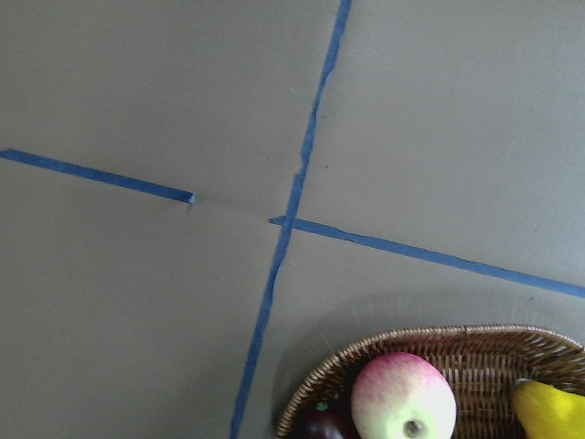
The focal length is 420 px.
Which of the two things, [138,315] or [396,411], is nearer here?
[396,411]

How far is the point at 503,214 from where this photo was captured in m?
0.35

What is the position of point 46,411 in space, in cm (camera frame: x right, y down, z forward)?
(-20.7, 16.2, 35.2)

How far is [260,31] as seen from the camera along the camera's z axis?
0.34m

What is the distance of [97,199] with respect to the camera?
34.3 centimetres

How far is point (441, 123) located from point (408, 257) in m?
0.11

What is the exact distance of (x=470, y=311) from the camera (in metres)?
0.35

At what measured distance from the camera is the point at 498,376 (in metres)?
0.33

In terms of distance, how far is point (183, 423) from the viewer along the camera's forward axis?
0.35 meters

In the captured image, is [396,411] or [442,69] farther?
[442,69]

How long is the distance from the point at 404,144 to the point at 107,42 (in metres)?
0.25

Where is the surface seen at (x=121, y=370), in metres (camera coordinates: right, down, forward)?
(-0.143, 0.127, 0.351)

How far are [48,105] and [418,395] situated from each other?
0.36m

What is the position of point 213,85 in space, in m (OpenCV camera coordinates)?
(-0.065, -0.107, 0.341)

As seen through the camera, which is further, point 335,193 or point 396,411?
point 335,193

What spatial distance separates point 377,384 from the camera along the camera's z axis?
11.63 inches

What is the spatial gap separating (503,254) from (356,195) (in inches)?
5.19

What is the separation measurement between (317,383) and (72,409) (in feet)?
0.69

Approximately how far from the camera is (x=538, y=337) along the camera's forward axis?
1.042ft

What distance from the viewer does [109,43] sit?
1.110 ft

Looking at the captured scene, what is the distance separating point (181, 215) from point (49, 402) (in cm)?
19.3
